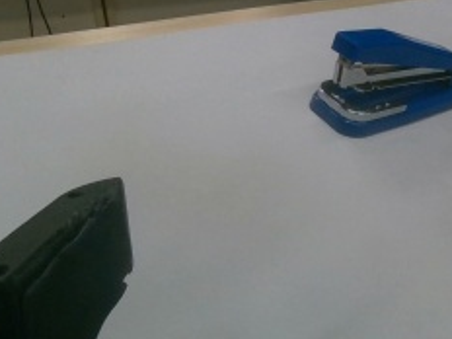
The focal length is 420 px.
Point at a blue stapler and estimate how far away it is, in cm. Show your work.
Position in the image: (400, 82)
Edge pixels: (392, 32), (392, 127)
Apparent size = 127 − 32 = 95 px
True size ≈ 6.5 cm
Distance from the camera = focal length × true size / apparent size = 420 × 6.5 / 95 = 28.7 cm
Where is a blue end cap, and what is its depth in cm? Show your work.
Position in the image: (369, 45)
Edge pixels: (396, 65), (398, 34)
Apparent size = √((398 − 396)² + (65 − 34)²) = 31 px
True size ≈ 2.1 cm
Distance from the camera = focal length × true size / apparent size = 420 × 2.1 / 31 = 28.5 cm
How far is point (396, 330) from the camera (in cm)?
17.4
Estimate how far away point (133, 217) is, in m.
0.214
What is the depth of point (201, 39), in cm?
40.0
